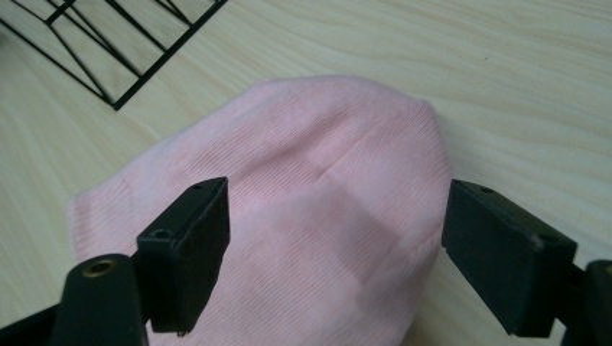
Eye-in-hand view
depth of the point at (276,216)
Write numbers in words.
six inches

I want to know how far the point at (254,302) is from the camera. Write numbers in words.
six inches

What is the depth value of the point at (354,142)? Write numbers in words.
six inches

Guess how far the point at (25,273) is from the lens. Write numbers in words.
nine inches

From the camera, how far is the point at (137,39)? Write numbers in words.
eleven inches

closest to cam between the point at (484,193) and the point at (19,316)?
the point at (484,193)

